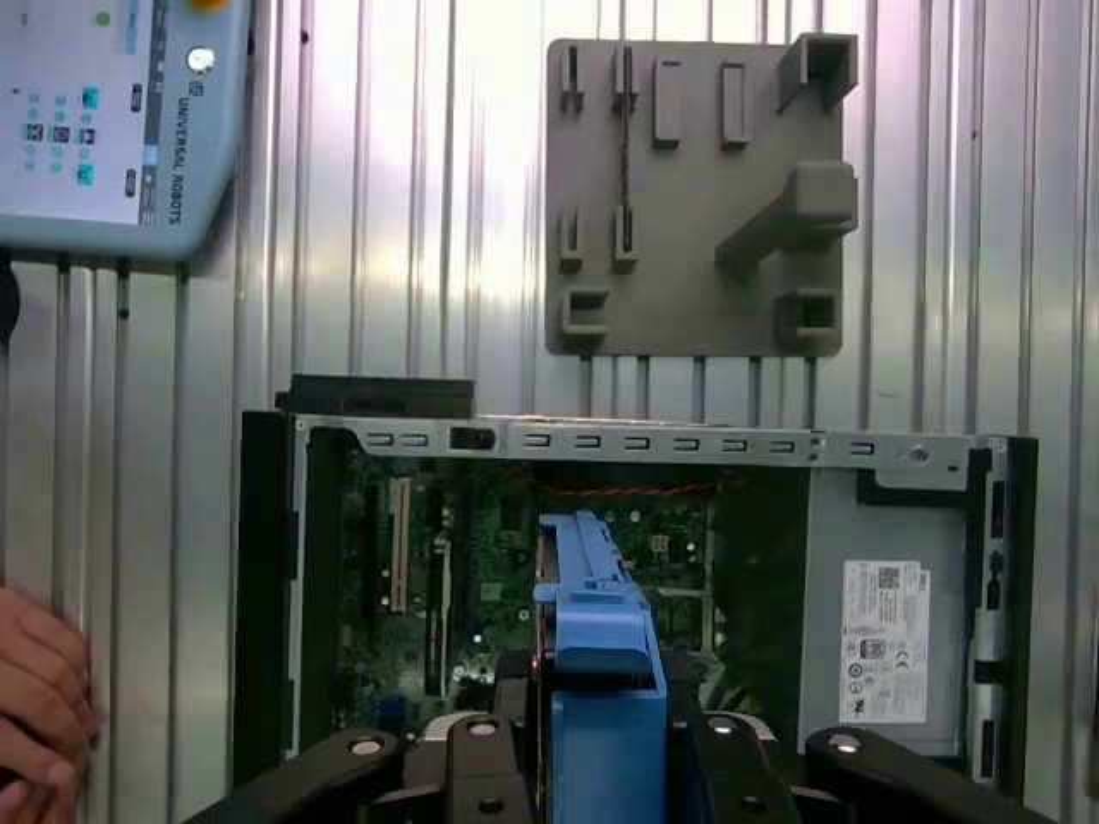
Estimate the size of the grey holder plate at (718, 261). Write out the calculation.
Real span ≈ 21.6 cm
Edge pixels: (701, 43), (701, 354)
Span in the image = 354 - 43 = 311 px
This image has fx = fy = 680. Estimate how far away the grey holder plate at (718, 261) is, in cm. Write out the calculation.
Distance = focal length · real span / span in the image = 680 · 21.6 / 311 = 47.2 cm
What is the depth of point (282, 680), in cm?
29.8
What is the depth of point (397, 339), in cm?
47.2
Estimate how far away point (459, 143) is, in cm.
47.4
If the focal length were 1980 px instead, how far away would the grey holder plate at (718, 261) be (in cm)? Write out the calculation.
Distance = focal length · real span / span in the image = 1980 · 21.6 / 311 = 137.5 cm
